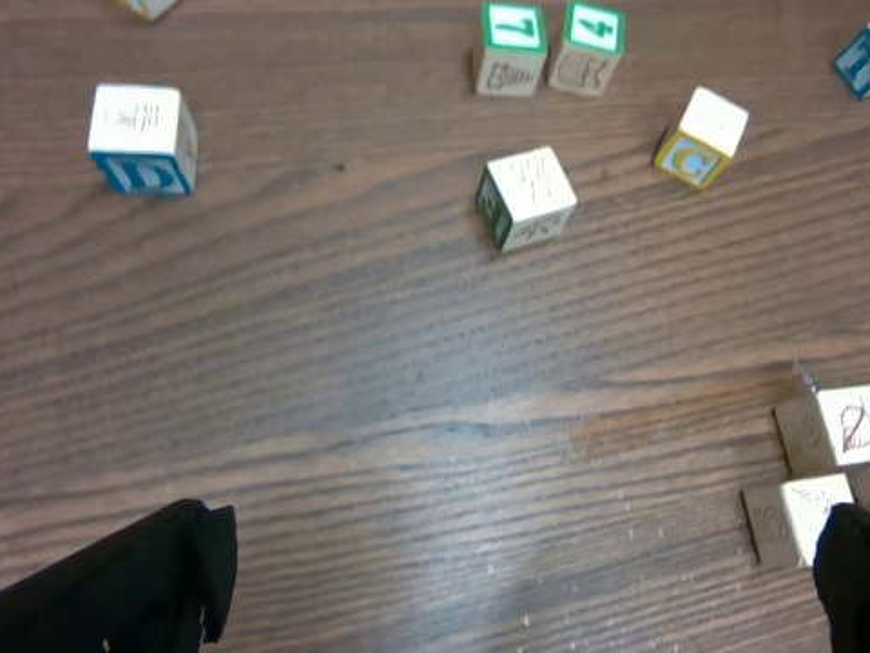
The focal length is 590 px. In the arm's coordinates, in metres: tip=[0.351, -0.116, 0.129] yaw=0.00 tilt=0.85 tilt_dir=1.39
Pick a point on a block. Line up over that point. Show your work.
Block: at (142, 142)
Going straight down, the gripper lands at: (426, 549)
Offset right in the picture ≈ -0.117 m
Offset up in the picture ≈ 0.141 m
Picture right, in the arm's axes = (cos(yaw), sin(yaw)) = (cos(0.00), sin(0.00)) = (1.000, 0.000)
Picture up, in the arm's axes = (-sin(yaw), cos(yaw)) = (0.000, 1.000)
Move = offset right * picture right + offset up * picture up = -0.117 * (1.000, 0.000) + 0.141 * (0.000, 1.000) = (-0.117, 0.141) m
Goal = tip + move = (0.351, -0.116) + (-0.117, 0.141) = (0.234, 0.025) m
Length of the move = sqrt((-0.117)^2 + 0.141^2) = 0.183 m
Lined up before the move (within 0.02 m)? 0.183 >= 0.02, so no
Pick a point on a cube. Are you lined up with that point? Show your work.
Cube: at (524, 200)
Going straight down, the gripper lands at: (426, 549)
Offset right in the picture ≈ 0.030 m
Offset up in the picture ≈ 0.135 m
Picture right, in the arm's axes = (cos(yaw), sin(yaw)) = (cos(0.00), sin(0.00)) = (1.000, 0.000)
Picture up, in the arm's axes = (-sin(yaw), cos(yaw)) = (0.000, 1.000)
Move = offset right * picture right + offset up * picture up = 0.030 * (1.000, 0.000) + 0.135 * (0.000, 1.000) = (0.030, 0.135) m
Goal = tip + move = (0.351, -0.116) + (0.030, 0.135) = (0.381, 0.019) m
Length of the move = sqrt(0.030^2 + 0.135^2) = 0.138 m
Lined up (within 0.02 m)? 0.138 >= 0.02, so no
